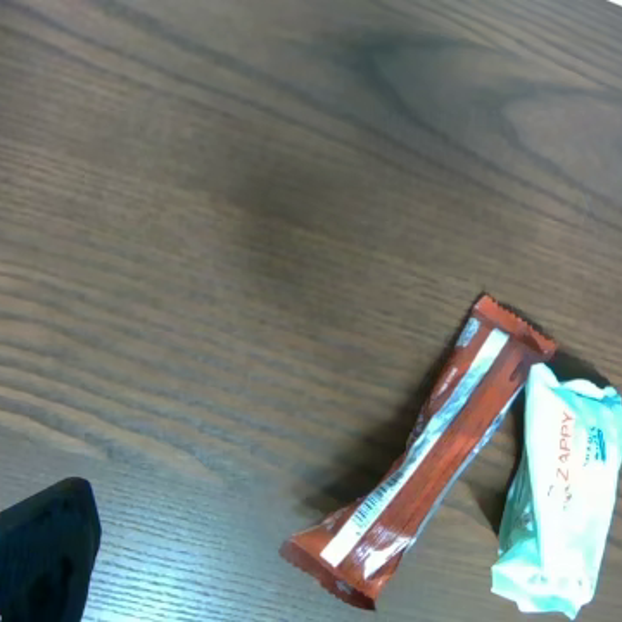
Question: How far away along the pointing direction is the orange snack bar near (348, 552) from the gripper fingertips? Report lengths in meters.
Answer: 0.109

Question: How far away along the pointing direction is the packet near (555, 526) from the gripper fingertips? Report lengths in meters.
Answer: 0.121

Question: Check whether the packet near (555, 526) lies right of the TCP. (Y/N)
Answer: Y.

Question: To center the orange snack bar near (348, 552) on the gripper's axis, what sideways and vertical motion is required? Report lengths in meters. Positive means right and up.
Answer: -0.007, -0.137

